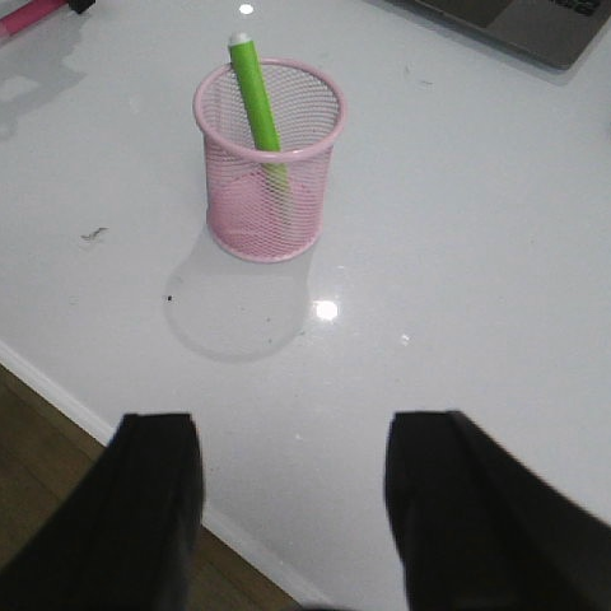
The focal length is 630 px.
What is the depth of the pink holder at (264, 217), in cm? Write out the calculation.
Actual size ≈ 7.4 cm
Opposite edges: (206, 168), (330, 153)
Size in the image = √((330 - 206)² + (168 - 153)²) = 125 px
Distance from the camera = focal length · actual size / size in the image = 630 · 7.4 / 125 = 37.3 cm
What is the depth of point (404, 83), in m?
0.535
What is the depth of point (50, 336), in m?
0.380
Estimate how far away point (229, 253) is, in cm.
42.2
